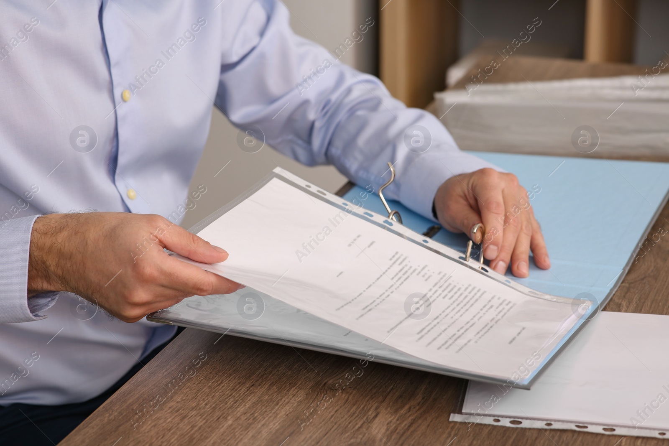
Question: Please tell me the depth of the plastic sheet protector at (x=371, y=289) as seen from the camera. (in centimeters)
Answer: Approximately 61.5 centimeters.

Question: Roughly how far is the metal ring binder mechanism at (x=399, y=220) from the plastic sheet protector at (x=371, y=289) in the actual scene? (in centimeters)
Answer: About 15.0 centimeters apart.

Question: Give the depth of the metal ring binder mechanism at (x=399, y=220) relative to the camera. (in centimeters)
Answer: Its depth is about 75.6 centimeters.

